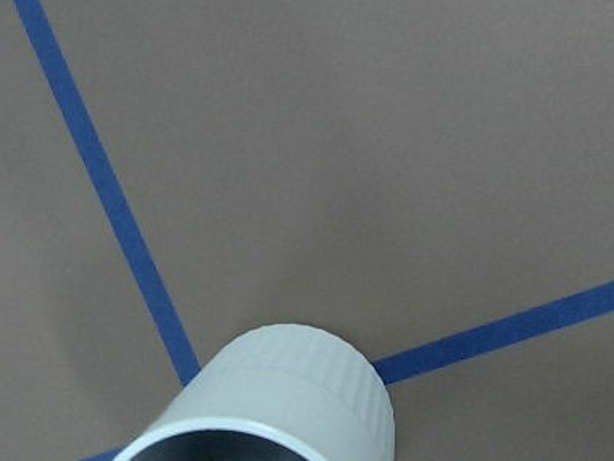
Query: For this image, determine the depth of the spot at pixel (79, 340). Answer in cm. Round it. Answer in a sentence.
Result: The spot at pixel (79, 340) has a depth from the camera of 30 centimetres.
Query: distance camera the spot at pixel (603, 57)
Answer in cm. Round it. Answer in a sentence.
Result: From where the picture was taken, the spot at pixel (603, 57) is about 25 centimetres away.
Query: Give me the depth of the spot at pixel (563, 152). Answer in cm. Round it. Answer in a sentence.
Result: The estimated depth of the spot at pixel (563, 152) from the camera is 26 centimetres.
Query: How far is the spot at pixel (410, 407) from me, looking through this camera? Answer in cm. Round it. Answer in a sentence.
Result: Seen from the camera, the spot at pixel (410, 407) lies at a depth of 28 centimetres.
